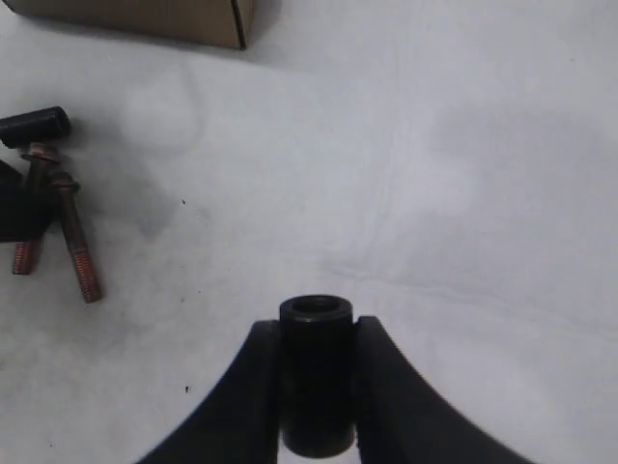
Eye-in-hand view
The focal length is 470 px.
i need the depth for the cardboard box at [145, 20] Looks like 11 inches.
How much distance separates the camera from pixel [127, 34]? The depth is 11 inches.
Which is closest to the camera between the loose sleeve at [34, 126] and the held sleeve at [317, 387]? Going with the held sleeve.
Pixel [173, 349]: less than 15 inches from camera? Yes.
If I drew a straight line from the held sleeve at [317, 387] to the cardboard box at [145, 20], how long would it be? Estimated: 10 inches.
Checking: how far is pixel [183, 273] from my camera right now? I'd estimate 10 inches.
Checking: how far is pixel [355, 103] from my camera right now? Looks like 11 inches.
